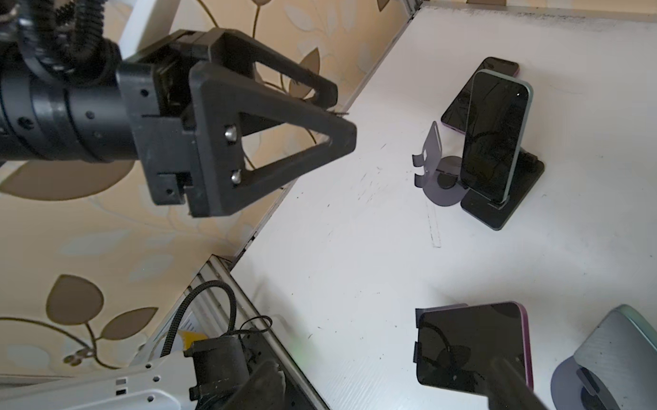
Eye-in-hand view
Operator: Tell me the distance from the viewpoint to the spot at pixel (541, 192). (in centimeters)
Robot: 39.8 centimeters
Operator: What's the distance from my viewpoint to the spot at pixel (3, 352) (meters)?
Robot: 0.603 meters
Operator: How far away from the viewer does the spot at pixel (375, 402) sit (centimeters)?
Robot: 41.9 centimeters
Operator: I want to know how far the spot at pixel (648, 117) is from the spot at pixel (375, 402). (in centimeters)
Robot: 50.2 centimeters
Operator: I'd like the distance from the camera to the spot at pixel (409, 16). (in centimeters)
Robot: 75.6 centimeters
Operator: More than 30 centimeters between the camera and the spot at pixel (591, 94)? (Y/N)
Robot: Y
